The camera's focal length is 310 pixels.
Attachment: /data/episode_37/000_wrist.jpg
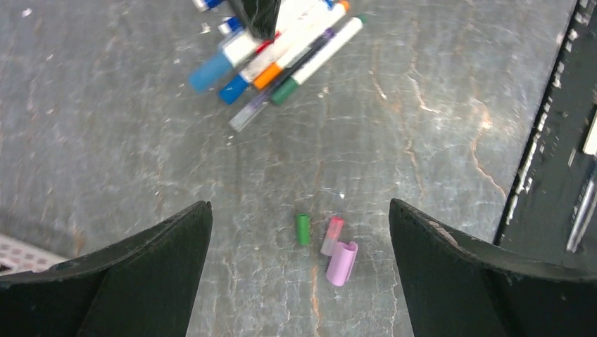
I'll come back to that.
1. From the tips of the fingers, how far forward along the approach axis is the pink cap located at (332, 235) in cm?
It's 6.5 cm.
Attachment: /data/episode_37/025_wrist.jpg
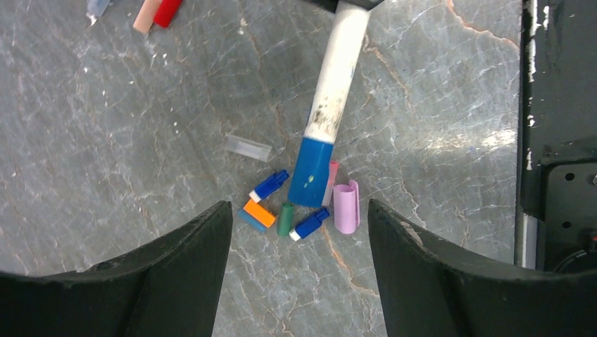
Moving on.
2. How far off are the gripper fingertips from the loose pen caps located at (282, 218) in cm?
approx 13.4 cm
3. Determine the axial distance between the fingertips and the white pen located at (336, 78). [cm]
3.3 cm more.
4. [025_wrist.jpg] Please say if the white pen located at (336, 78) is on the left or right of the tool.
Should be right.
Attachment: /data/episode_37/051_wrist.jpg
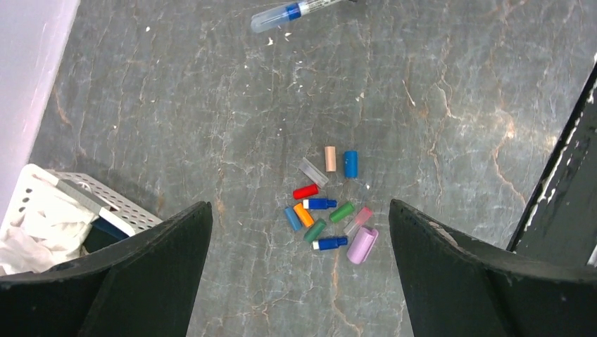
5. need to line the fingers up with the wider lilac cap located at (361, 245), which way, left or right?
Pretty sure it's right.
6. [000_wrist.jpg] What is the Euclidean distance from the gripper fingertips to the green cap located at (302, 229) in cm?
Approximately 16.8 cm.
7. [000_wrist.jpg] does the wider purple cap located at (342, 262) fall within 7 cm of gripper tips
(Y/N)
N.
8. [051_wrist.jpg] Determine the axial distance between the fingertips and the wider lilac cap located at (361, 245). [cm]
Roughly 7.1 cm ahead of the tips.
